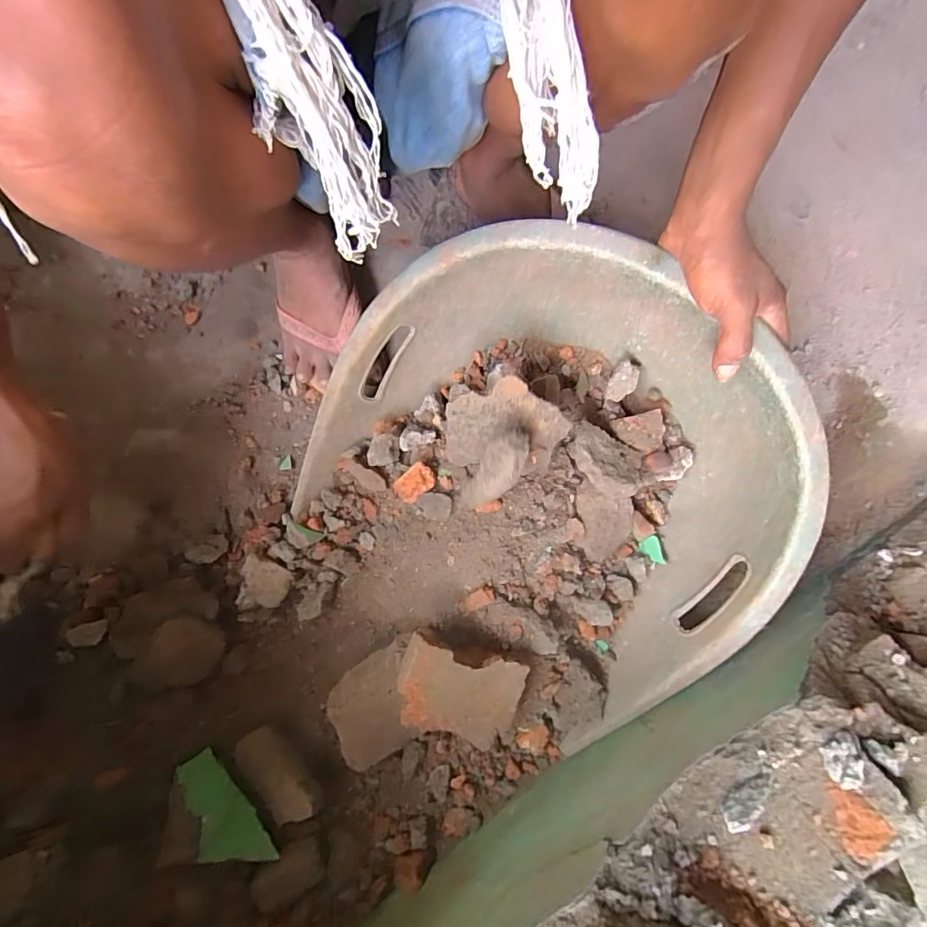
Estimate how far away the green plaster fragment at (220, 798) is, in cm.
43.2
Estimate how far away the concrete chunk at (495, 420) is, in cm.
44.2
